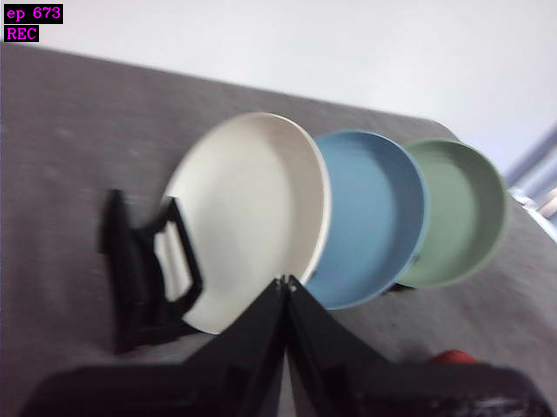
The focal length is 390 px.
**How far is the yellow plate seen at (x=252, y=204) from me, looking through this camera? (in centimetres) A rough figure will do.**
around 38 cm

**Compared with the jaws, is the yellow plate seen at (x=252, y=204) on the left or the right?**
left

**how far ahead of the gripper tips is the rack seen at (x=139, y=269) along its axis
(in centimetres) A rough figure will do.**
around 17 cm

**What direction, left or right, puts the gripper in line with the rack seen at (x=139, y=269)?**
left

